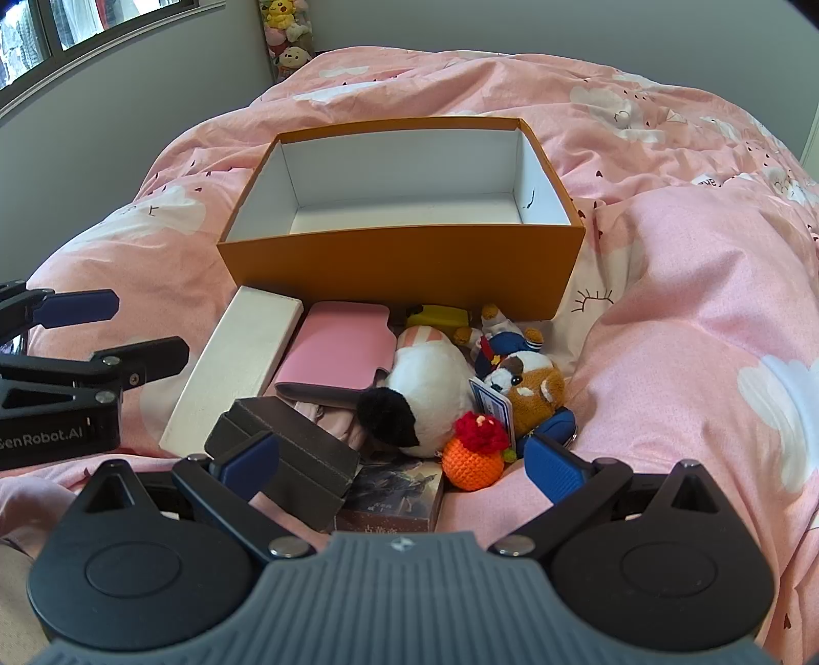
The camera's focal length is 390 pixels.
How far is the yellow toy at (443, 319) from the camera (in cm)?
32.5
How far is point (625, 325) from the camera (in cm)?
27.7
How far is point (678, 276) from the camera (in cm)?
23.6
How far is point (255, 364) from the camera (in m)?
0.283
